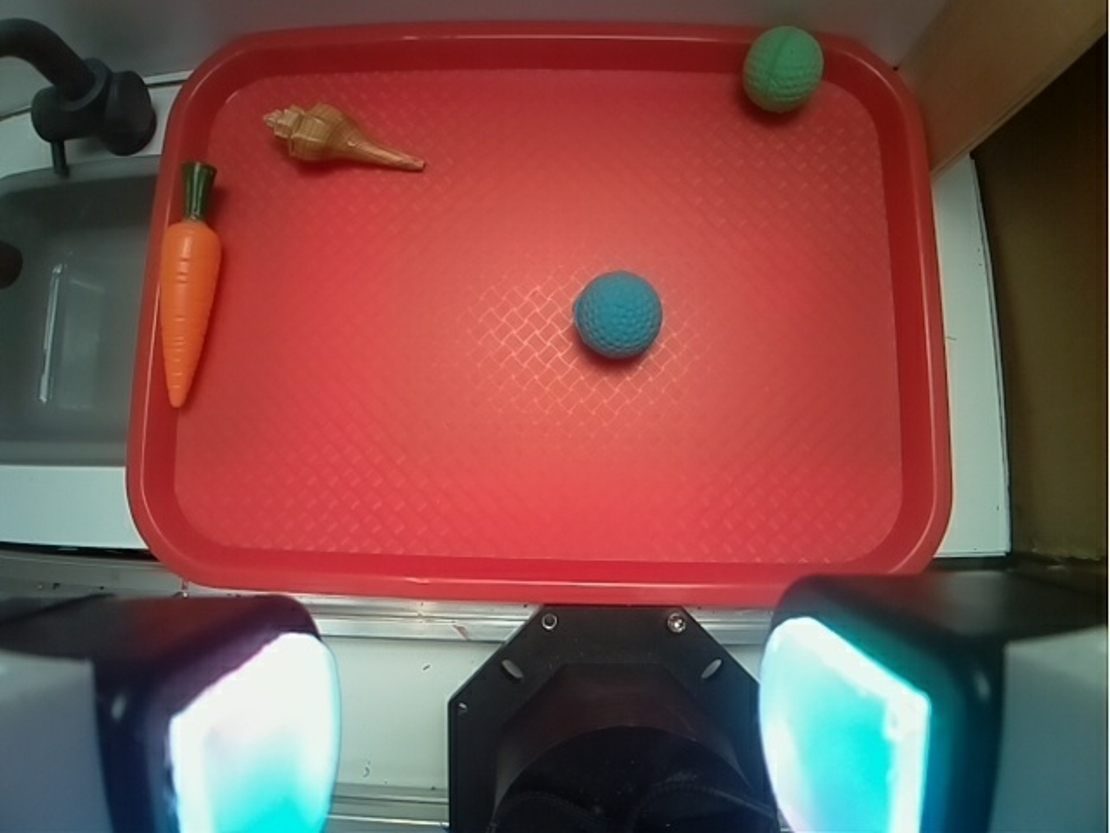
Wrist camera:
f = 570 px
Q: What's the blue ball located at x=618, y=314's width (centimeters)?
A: approximately 4.1 cm
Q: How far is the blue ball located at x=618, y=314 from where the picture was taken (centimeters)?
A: approximately 26.3 cm
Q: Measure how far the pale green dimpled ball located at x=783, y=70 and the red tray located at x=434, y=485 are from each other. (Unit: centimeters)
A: approximately 28.0 cm
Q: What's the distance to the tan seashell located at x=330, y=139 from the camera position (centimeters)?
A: approximately 29.7 cm
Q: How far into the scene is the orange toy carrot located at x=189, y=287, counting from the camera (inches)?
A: approximately 11.3 in
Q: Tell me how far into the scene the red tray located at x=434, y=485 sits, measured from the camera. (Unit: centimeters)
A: approximately 28.9 cm
